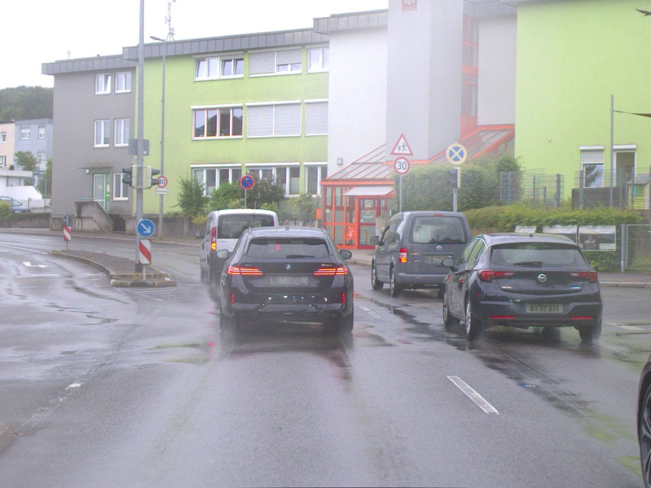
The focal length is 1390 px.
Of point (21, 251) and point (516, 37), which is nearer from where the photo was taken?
point (21, 251)

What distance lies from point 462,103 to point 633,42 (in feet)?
27.5

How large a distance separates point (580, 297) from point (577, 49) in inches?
1612

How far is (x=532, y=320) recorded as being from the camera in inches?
687

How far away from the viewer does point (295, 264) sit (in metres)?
18.6

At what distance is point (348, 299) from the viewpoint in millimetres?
18735

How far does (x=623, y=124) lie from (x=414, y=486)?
49.4 metres

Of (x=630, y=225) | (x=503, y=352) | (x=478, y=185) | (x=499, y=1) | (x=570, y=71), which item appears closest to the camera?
(x=503, y=352)

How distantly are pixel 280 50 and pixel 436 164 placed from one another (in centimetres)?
2538

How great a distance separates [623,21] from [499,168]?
9.44 m

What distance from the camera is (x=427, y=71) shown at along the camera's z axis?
5967 cm

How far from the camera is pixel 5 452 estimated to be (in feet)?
30.0

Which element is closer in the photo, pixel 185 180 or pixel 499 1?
pixel 499 1

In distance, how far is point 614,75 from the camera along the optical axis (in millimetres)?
56011

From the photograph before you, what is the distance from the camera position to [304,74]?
72.9 meters

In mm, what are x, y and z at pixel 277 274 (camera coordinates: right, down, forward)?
(-642, 404, 18632)

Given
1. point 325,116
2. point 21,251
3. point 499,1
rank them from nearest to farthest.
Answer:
point 21,251
point 499,1
point 325,116

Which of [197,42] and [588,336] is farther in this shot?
[197,42]

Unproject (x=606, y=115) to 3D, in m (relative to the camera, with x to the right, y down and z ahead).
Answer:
(11.38, -5.15, 56.22)

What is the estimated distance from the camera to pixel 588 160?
2233 inches

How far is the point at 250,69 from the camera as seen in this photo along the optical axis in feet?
251

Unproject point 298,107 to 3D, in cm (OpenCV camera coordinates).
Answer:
(-141, -713, 7309)

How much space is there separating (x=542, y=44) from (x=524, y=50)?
3.56m
